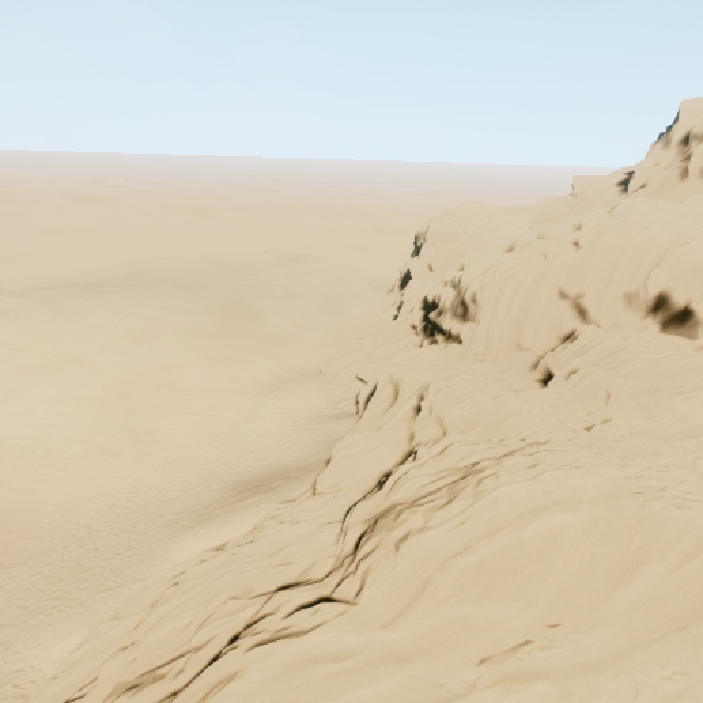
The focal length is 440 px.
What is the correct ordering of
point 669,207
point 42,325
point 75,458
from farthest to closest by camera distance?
point 42,325
point 75,458
point 669,207

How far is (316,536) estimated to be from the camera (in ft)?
57.5

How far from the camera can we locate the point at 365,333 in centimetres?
5069

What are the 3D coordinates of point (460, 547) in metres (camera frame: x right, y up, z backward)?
(3.03, -5.48, -11.71)

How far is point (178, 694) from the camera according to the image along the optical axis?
1185 cm

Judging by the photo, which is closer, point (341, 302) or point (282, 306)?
point (282, 306)

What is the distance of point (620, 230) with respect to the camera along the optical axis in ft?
81.0

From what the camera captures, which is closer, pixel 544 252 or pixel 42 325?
pixel 544 252

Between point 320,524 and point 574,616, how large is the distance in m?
10.1

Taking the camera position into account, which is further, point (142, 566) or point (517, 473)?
point (142, 566)

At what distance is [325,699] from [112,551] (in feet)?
63.2

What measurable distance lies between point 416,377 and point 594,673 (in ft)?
54.7

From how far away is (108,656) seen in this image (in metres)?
18.5

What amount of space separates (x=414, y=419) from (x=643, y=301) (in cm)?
1420

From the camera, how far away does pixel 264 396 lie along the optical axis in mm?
39477

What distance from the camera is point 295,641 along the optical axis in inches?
451

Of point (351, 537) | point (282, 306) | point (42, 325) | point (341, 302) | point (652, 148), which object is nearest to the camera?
point (351, 537)

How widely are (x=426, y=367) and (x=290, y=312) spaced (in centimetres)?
3354

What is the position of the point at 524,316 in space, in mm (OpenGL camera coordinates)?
(11187, 2185, -28235)

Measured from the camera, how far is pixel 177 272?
78.9 metres

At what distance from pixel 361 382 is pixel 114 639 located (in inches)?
1061

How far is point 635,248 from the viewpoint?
23497 millimetres

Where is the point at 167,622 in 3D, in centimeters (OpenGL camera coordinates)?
(-687, -1016, -1568)
